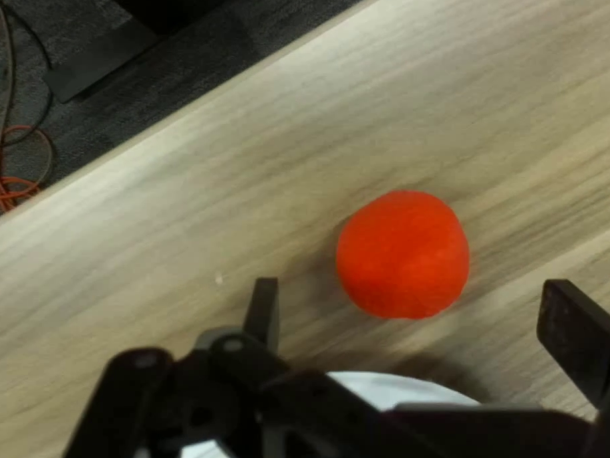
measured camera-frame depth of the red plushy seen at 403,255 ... 144 millimeters.
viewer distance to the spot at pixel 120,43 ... 1117 millimeters.
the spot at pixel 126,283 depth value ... 186 millimeters.
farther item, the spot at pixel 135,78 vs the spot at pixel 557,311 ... The spot at pixel 135,78.
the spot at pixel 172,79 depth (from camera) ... 1177 millimeters.
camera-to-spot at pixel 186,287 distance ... 188 millimeters.
